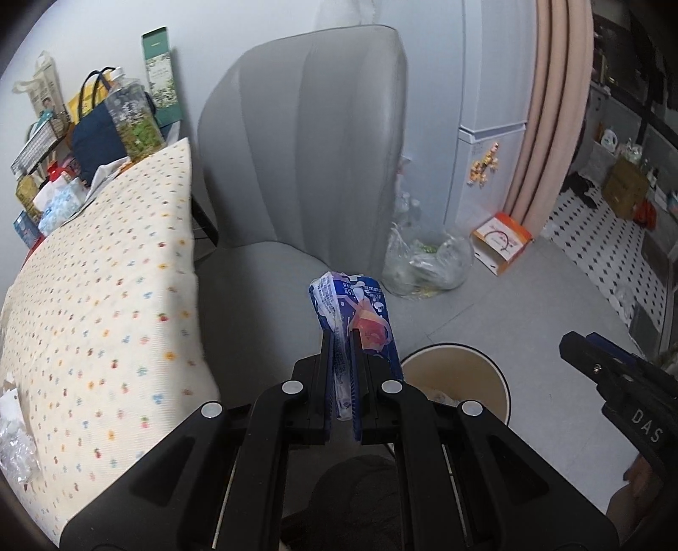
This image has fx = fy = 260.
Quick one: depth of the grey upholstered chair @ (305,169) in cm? 44.6
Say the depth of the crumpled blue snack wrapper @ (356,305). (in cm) 13.1
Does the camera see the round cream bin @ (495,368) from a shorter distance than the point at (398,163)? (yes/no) No
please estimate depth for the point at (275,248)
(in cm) 60.7
